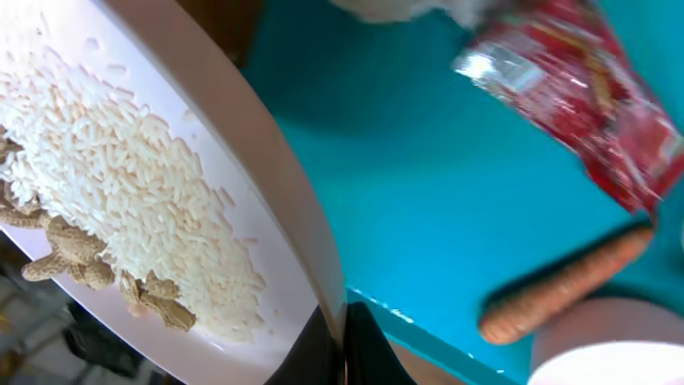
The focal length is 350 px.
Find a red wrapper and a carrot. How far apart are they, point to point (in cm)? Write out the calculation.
Red wrapper: at (547, 60), depth ≈ 15.8 cm
Carrot: at (518, 313), depth ≈ 23.1 cm
Difference in the image plane ≈ 14.4 cm
Depth difference = 23.1 − 15.8 = 7.3 cm
Distance = √(difference in the image plane² + depth difference²) = √(14.4² + 7.3²) = 16.1 cm
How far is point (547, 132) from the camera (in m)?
0.186
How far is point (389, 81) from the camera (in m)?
0.201
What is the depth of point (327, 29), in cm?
19.5
